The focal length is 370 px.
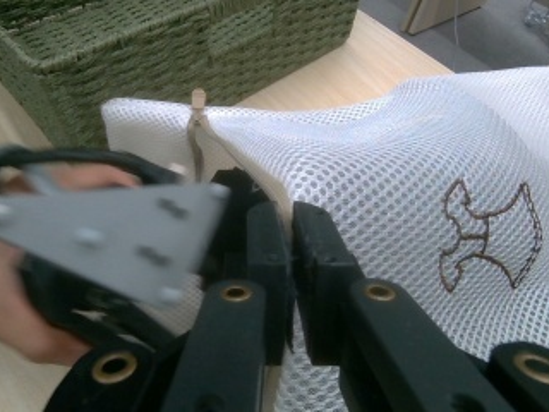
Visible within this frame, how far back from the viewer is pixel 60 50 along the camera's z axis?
40.8 cm

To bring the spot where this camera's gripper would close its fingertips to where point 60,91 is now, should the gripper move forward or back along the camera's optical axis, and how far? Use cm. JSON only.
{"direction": "forward", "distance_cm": 14.2}

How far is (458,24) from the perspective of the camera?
4.720 feet

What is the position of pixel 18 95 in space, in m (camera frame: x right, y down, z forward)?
(-0.245, -0.106, 0.338)

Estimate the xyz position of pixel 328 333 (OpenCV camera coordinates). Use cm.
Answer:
(1.1, 2.6, 7.8)

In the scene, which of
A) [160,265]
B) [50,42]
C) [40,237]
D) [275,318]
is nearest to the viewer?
[275,318]

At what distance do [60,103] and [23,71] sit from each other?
37 mm

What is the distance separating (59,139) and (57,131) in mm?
16

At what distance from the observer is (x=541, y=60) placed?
136.5 cm

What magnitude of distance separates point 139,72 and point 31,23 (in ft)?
0.831

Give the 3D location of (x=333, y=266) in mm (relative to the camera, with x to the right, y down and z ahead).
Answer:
(12, 12, 76)

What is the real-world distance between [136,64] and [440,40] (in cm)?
138.3

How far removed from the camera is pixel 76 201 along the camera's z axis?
11.7cm

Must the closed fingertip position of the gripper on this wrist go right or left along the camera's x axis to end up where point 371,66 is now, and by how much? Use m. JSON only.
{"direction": "right", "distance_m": 0.113}

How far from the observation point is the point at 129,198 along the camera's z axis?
0.434 ft

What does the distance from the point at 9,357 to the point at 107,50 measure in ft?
0.744

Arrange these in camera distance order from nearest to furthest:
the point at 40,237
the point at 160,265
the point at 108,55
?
the point at 40,237 → the point at 160,265 → the point at 108,55

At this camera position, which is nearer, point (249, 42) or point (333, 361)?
point (333, 361)

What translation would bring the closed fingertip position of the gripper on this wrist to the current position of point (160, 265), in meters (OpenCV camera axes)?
(-0.043, 0.015, 0.021)

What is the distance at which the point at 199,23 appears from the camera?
0.299m

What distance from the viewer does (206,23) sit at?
304 millimetres

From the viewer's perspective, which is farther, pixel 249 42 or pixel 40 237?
pixel 249 42

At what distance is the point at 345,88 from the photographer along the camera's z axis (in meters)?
0.424

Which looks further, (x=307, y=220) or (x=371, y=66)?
(x=371, y=66)

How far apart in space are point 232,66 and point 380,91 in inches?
6.86

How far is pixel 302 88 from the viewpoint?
0.415m

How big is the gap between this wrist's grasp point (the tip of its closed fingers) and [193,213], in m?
0.043
